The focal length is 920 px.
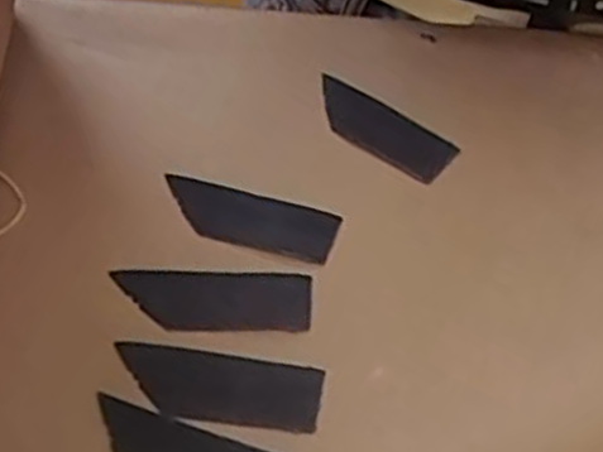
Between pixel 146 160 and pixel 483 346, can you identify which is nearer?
pixel 483 346

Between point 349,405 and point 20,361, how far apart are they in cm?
10.4

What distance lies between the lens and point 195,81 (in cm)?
37.8

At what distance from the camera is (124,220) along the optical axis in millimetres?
336

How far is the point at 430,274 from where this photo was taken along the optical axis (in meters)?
0.32

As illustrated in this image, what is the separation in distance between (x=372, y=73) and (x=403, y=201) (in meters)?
0.07

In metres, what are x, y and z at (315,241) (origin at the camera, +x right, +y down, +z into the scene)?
(0.005, 0.006, 0.325)

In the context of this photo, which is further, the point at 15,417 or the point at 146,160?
the point at 146,160

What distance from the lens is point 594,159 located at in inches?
13.57

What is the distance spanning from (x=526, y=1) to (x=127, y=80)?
0.18 meters

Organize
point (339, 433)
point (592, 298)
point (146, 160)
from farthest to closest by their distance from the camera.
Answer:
point (146, 160) > point (592, 298) > point (339, 433)

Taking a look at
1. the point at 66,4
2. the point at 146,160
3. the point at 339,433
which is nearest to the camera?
the point at 339,433

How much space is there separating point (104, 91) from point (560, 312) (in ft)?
0.64

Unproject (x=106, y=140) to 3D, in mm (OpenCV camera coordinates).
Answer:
(-73, -32, 358)

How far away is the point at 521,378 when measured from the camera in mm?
293

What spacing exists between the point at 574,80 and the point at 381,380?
162mm

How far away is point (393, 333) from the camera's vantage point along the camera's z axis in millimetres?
303

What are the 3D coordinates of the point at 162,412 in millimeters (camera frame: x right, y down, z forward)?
(-42, 57, 289)

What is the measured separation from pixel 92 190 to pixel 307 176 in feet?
0.26

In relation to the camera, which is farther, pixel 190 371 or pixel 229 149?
pixel 229 149

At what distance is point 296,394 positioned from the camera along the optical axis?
0.29 meters

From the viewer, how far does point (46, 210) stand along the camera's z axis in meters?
0.34

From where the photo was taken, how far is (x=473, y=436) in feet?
0.92
